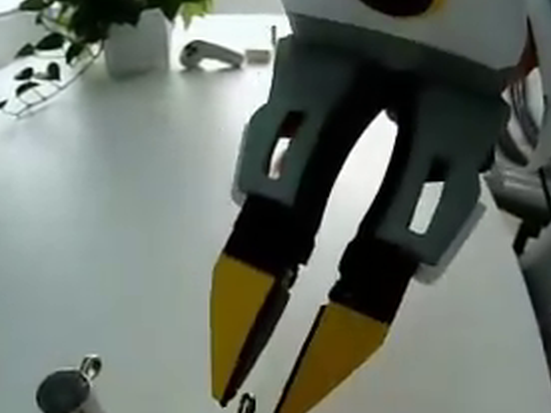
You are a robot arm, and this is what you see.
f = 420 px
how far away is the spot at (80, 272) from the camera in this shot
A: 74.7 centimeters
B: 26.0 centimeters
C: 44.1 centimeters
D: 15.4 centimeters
B

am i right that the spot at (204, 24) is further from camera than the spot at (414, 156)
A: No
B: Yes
B

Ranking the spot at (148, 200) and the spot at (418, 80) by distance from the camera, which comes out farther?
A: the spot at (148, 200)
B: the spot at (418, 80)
A

